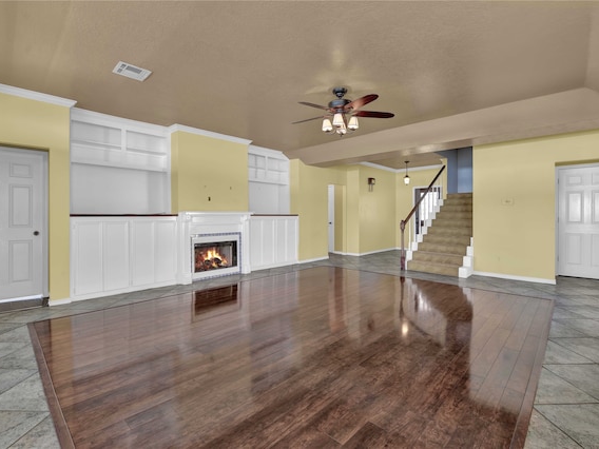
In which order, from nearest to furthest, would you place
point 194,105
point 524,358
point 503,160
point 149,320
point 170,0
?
1. point 170,0
2. point 524,358
3. point 149,320
4. point 194,105
5. point 503,160

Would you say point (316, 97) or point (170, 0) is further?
point (316, 97)

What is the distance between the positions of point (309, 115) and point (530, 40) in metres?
2.92

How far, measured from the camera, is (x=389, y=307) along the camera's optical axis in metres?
4.28

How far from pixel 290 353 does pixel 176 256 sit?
3.64m

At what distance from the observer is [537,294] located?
498cm

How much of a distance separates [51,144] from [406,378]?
5.21 meters

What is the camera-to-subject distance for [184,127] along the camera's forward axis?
5.62 metres

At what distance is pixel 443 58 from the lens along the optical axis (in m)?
3.33

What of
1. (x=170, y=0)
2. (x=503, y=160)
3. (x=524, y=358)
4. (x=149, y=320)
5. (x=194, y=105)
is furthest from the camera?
(x=503, y=160)

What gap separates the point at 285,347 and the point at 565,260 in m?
6.32

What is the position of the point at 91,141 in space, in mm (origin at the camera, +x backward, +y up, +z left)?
(-4991, 1364, 3437)

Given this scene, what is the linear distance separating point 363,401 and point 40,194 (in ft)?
16.2

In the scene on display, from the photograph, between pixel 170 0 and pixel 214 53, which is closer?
pixel 170 0

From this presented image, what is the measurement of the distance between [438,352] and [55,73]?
16.7 ft

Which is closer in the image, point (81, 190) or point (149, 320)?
point (149, 320)

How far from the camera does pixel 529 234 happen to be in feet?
19.2

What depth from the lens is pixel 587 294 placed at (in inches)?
196

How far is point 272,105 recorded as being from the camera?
4649mm

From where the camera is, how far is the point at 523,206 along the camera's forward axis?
5.89 m

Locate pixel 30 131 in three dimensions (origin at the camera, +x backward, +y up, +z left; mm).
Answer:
(-4043, 1254, 3625)

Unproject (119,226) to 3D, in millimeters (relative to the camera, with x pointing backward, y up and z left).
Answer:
(-4901, -26, 2904)

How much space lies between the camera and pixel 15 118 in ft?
12.9
